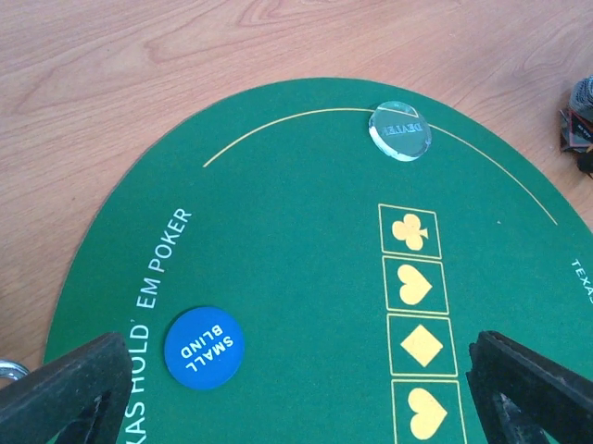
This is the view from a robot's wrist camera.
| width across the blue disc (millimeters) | 47 |
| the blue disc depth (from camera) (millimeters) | 223 |
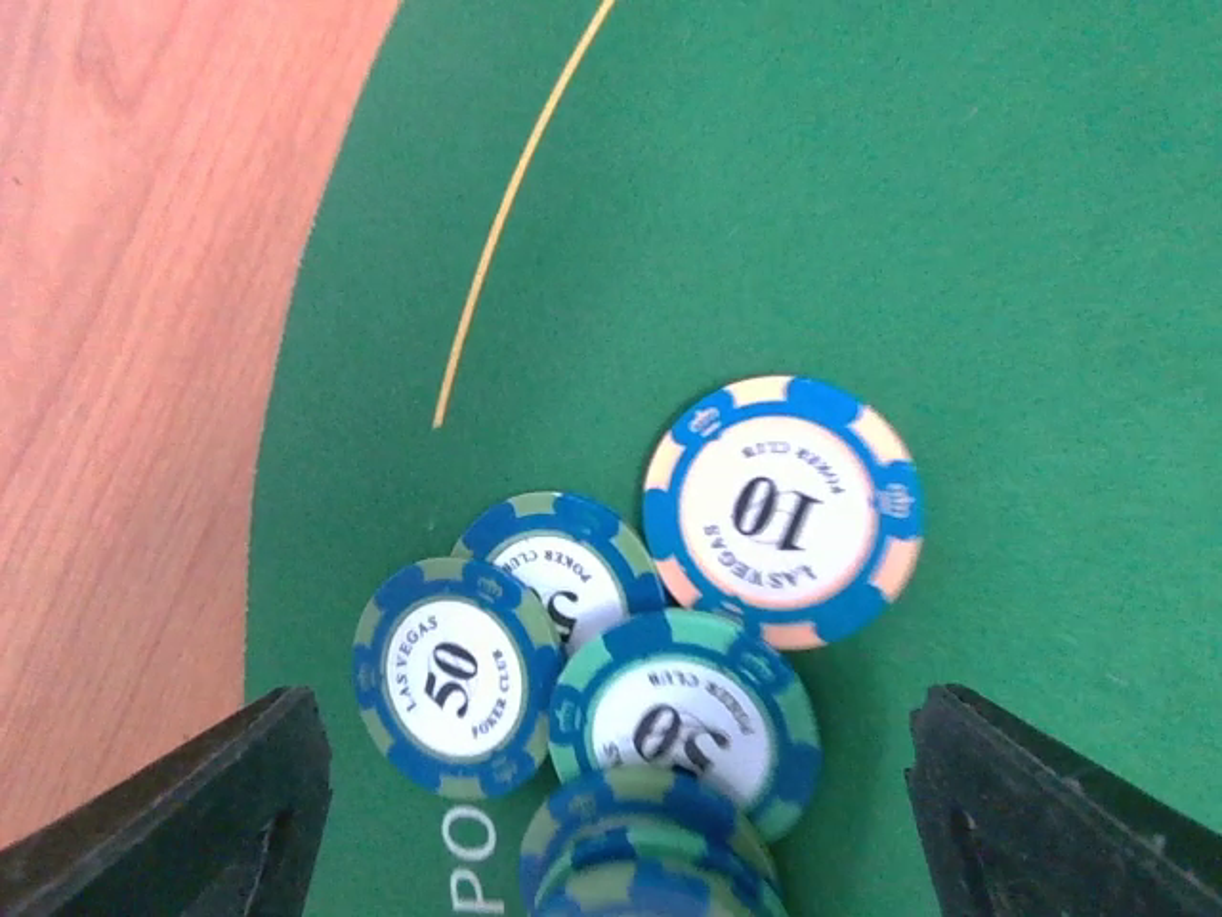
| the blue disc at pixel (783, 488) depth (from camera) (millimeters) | 109 |
